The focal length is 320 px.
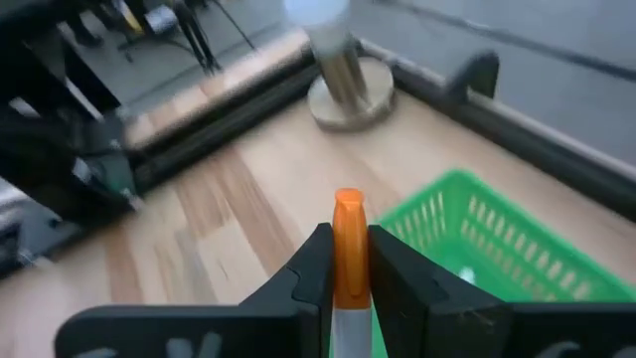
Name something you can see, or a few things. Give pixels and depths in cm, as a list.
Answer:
- orange-capped marker [347,244]: 9.5 cm
- green basket [477,239]: 22.3 cm

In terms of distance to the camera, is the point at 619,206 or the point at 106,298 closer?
the point at 619,206

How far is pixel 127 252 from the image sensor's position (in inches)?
12.79

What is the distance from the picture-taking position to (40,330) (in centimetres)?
29.0

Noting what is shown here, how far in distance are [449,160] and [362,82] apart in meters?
0.118

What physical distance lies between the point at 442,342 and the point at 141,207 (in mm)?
377

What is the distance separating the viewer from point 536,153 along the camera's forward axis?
259 mm

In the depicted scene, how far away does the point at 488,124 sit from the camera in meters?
0.290

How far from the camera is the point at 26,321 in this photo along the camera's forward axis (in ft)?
0.988

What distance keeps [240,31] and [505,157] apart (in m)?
2.145

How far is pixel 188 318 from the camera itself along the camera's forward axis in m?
0.035

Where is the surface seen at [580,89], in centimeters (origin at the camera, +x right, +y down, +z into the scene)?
(115.7, -40.2, 141.6)

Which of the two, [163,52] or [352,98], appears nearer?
[352,98]

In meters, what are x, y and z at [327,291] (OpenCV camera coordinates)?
(0.002, 0.025, 0.071)

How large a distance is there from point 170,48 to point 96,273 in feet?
7.629

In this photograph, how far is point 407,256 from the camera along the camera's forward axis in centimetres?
8.0

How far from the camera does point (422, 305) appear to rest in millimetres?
60
